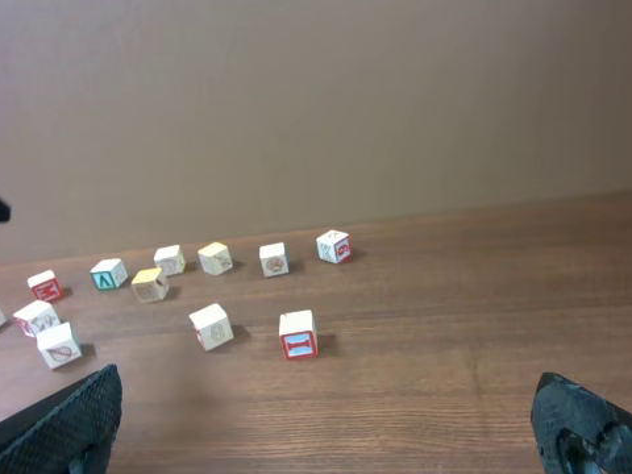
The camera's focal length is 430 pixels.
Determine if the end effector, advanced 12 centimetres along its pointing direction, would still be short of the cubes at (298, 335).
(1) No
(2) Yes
2
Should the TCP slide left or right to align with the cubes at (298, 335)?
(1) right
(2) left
2
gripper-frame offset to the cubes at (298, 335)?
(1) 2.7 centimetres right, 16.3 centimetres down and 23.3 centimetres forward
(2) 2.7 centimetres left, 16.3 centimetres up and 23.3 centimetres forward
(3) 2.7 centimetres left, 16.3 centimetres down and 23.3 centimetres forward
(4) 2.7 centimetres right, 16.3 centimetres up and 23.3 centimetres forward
3
